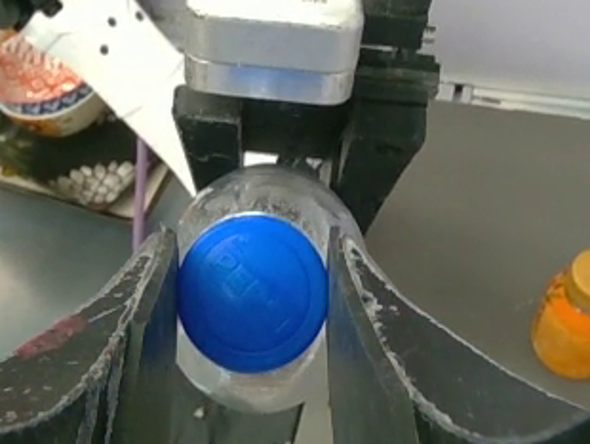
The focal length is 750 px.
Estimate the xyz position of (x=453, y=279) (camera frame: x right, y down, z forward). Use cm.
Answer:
(13.6, 4.8, 65.0)

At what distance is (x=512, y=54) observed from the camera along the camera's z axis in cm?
77.4

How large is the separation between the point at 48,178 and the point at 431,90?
22.02 inches

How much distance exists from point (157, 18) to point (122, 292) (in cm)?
79.5

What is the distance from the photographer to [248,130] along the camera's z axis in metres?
0.24

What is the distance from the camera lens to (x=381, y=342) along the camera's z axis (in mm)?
95

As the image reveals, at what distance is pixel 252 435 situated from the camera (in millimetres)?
126

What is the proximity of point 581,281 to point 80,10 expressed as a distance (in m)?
0.37

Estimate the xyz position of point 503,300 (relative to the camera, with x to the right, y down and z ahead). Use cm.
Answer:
(17.4, 6.4, 63.6)

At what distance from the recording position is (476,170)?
70.6cm

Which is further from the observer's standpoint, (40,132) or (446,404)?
(40,132)

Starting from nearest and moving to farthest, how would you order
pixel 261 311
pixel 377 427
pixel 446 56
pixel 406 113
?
pixel 377 427, pixel 261 311, pixel 406 113, pixel 446 56

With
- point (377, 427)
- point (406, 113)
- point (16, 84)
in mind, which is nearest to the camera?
point (377, 427)

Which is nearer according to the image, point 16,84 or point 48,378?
point 48,378

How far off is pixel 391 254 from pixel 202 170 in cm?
44.0

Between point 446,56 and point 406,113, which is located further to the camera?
point 446,56

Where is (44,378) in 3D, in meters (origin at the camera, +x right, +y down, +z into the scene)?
(-0.027, 0.017, 0.081)

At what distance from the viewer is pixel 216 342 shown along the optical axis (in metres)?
0.10

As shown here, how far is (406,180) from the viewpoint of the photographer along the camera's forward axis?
0.71 m

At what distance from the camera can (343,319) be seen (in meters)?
0.11

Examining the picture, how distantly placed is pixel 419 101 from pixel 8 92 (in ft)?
1.83

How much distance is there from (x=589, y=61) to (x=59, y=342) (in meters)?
0.77

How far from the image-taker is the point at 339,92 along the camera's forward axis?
17.8 cm
